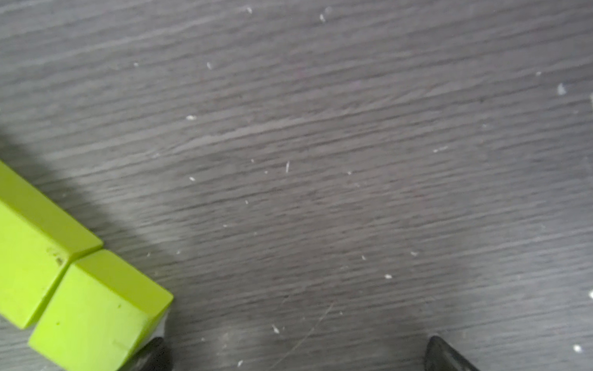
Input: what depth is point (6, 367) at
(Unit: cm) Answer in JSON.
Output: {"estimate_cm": 9.8}
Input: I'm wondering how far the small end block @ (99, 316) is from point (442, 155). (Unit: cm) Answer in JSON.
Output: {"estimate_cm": 11.7}
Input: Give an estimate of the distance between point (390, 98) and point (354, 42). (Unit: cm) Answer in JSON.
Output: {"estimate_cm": 2.0}
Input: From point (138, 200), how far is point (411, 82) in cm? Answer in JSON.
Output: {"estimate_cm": 9.8}
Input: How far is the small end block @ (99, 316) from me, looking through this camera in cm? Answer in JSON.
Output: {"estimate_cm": 7.8}
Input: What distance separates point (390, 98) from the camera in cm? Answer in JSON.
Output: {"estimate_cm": 8.5}
